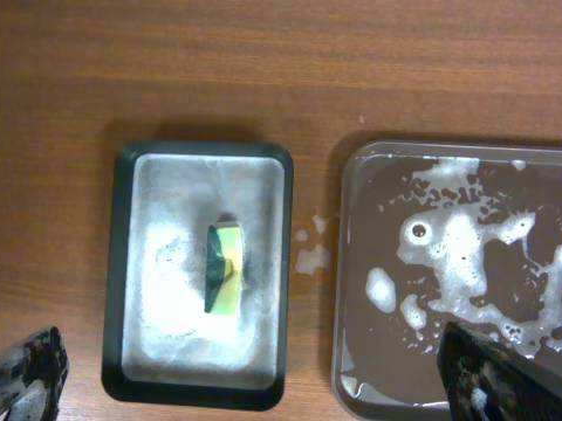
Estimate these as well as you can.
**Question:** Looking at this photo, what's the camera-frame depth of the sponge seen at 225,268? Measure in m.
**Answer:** 0.378

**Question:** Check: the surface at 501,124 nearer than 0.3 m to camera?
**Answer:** no

